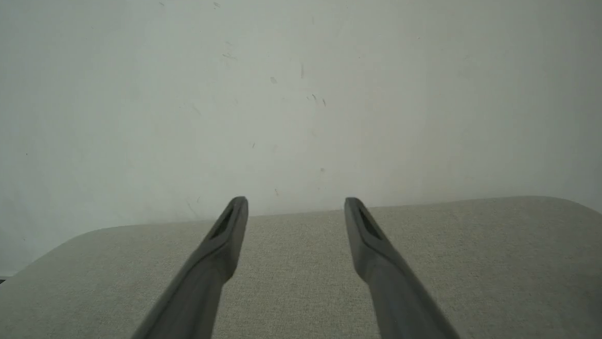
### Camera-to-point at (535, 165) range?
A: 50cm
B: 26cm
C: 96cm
A

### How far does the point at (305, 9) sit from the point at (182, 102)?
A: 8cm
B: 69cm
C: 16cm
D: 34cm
D

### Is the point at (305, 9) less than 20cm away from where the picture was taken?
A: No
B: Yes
A

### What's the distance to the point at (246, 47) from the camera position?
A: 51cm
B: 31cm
A

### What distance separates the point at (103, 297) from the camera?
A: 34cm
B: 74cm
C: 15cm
A

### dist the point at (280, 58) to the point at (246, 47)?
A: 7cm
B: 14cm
A

